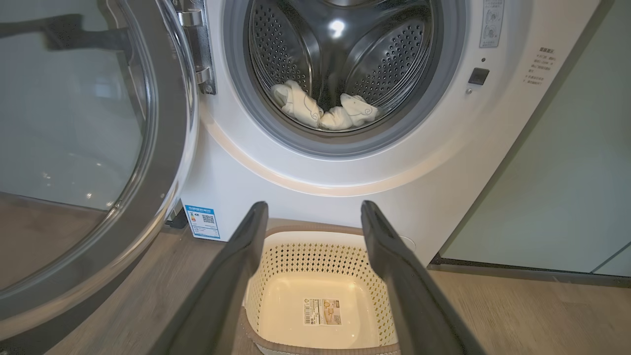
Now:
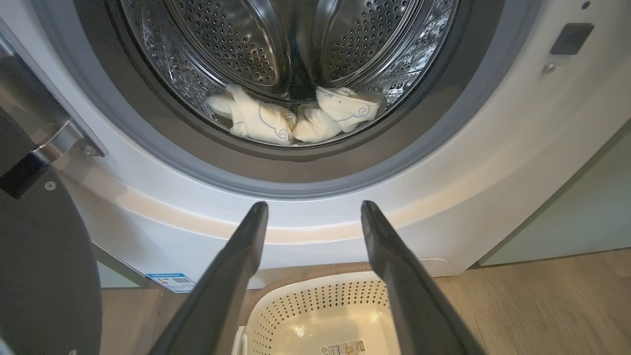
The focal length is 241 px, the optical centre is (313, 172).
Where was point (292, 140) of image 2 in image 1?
[318, 124]
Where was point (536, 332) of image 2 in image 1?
[482, 325]
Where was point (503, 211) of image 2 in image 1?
[451, 193]
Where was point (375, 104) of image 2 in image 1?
[376, 108]
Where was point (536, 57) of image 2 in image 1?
[459, 85]
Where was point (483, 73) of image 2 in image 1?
[432, 88]
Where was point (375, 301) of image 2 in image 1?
[356, 268]
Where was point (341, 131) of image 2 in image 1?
[351, 124]
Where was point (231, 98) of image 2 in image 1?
[290, 87]
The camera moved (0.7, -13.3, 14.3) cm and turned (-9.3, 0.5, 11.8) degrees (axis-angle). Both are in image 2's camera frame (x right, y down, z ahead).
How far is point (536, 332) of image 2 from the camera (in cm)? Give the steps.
Match in image 1: (482, 325)
Lens distortion: too large to triangulate
Depth by eye ~ 43.5 cm
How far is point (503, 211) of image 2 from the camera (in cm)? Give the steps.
Match in image 1: (451, 193)
Lens distortion: small
With the camera's turn undone = (451, 193) rotated by (9.3, -0.5, -11.8) degrees = (447, 125)
Disparity in y = 125 - 211 = -86 px
Pixels from centre = 125 - 172 = -47 px
Depth = (focal length * move down - pixels from centre * move ahead) / disparity = (241 * (-13.3) - (-47) * 14.3) / (-86) = (-3205.3 - (-672.1)) / (-86) = -2533.2 / (-86) = 29.5 cm
